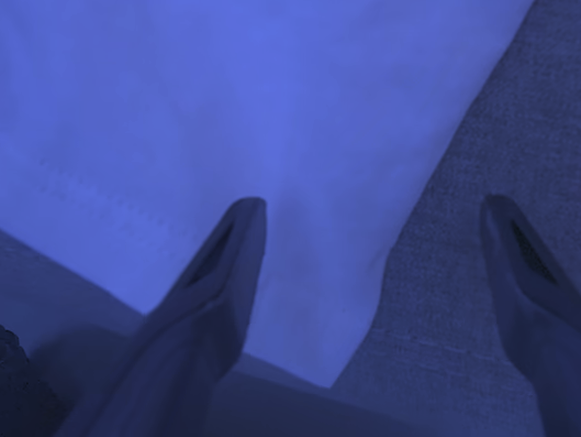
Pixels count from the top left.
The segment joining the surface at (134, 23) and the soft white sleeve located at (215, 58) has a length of 2 centimetres.
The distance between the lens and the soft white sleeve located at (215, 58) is 11 centimetres.
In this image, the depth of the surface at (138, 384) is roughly 7 centimetres.
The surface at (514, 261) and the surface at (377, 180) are 3 centimetres apart.
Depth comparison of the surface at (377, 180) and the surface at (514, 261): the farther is the surface at (377, 180).
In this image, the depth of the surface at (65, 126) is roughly 12 centimetres.
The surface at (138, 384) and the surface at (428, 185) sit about 6 centimetres from each other.
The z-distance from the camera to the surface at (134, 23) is 11 centimetres.
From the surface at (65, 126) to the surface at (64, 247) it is 3 centimetres.
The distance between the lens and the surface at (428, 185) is 11 centimetres.
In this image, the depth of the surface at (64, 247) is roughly 13 centimetres.
